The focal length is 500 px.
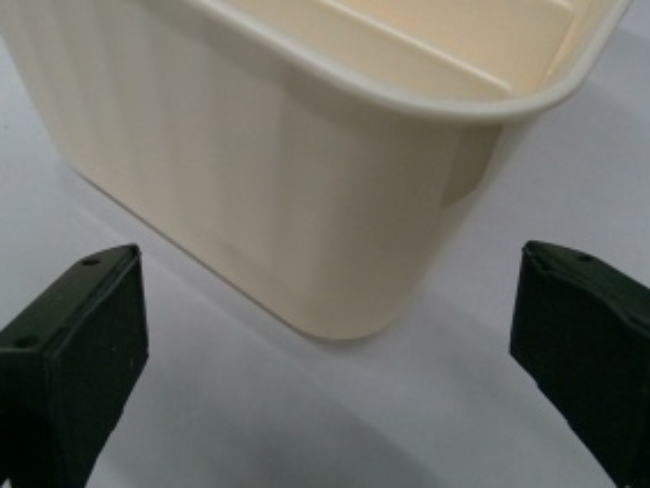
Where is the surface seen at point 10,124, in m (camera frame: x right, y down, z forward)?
(-0.115, -0.044, 0.172)

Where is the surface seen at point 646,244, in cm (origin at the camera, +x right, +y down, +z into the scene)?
(12.0, 0.0, 19.5)

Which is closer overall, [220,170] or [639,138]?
[220,170]

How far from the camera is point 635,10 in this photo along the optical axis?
31.0 centimetres

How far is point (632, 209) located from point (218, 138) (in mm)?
180

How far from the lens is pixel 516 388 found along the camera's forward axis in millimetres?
149

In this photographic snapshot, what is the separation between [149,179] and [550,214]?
14.8 cm

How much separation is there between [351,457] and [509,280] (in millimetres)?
82

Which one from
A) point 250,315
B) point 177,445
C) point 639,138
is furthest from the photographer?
point 639,138

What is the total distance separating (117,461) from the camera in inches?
4.61

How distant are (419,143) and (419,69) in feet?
0.45

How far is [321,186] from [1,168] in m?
0.13

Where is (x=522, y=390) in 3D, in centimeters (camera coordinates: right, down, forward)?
(5.7, 4.2, 14.9)

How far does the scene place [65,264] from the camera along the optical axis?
0.14 meters

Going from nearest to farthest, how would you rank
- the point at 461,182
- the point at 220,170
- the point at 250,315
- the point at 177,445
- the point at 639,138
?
the point at 461,182 → the point at 220,170 → the point at 177,445 → the point at 250,315 → the point at 639,138

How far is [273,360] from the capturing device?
5.51 inches

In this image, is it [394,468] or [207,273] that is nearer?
[394,468]

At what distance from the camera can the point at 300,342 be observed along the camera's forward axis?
0.14 metres

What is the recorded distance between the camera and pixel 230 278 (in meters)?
0.14

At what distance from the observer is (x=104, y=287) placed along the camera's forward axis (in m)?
0.08

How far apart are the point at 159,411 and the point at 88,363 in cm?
6.3

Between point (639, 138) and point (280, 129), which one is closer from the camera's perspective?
point (280, 129)

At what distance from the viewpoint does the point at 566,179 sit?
209 millimetres
